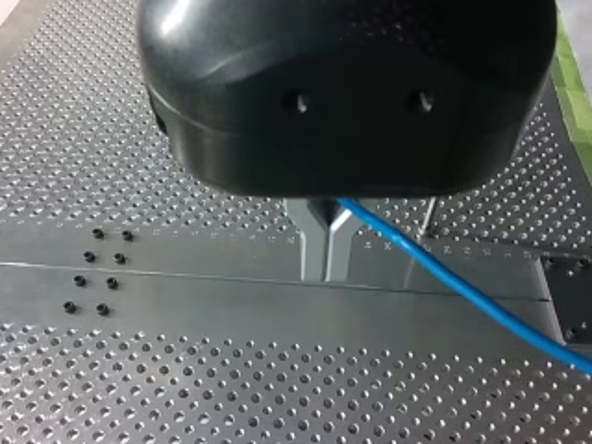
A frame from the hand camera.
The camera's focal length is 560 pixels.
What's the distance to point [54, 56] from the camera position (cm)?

78.5 cm

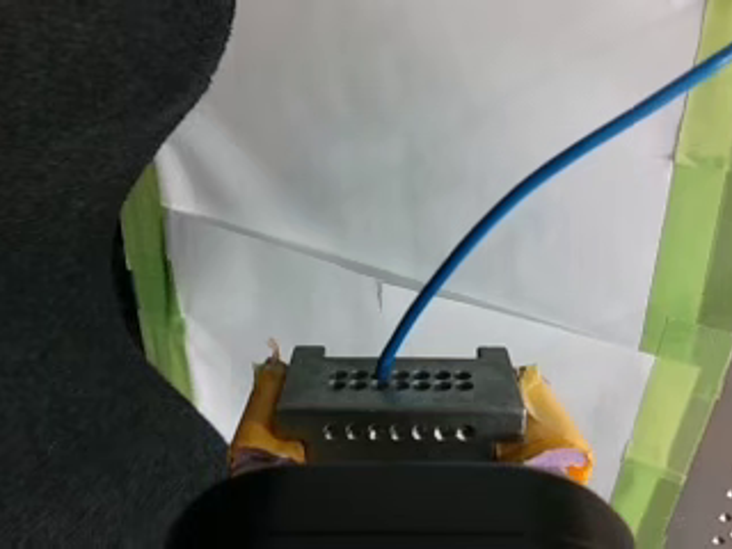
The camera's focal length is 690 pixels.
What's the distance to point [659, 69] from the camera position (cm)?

36.2 cm

